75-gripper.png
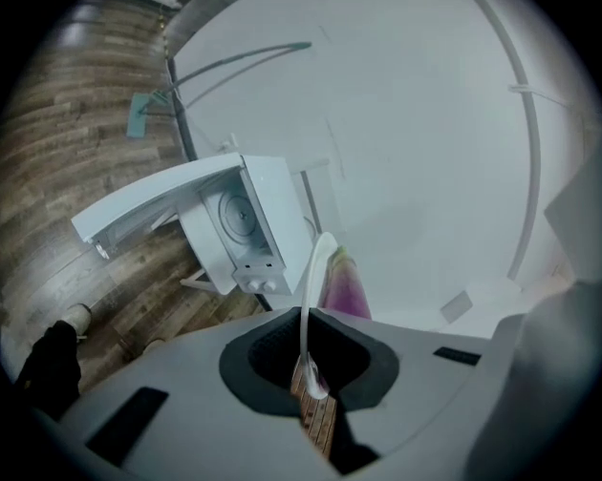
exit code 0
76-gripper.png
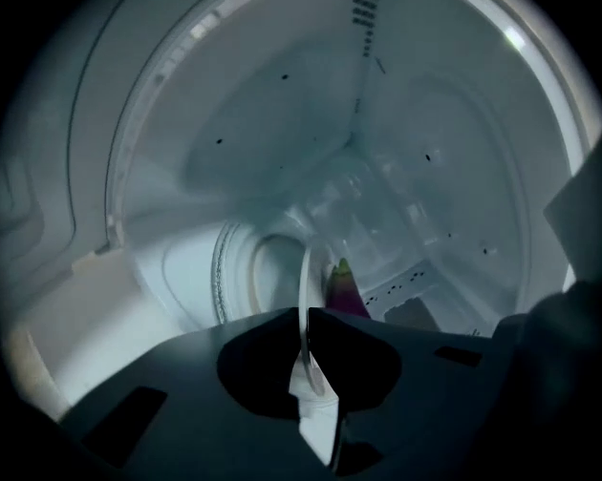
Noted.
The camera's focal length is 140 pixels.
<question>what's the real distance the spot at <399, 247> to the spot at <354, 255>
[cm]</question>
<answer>Roughly 9.9cm</answer>
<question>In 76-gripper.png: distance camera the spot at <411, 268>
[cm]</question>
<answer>Roughly 26.7cm</answer>
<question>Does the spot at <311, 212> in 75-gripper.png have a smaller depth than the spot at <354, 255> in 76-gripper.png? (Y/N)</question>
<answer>N</answer>
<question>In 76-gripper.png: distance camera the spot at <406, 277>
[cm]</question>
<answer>Roughly 26.3cm</answer>
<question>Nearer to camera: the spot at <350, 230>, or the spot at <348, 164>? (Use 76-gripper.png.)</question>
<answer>The spot at <348, 164></answer>
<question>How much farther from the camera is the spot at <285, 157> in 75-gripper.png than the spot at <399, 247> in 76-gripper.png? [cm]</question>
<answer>34.3cm</answer>
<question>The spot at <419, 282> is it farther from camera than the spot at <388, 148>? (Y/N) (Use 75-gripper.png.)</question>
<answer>Y</answer>
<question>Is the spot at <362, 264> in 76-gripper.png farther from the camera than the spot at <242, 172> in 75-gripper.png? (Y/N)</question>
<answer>N</answer>
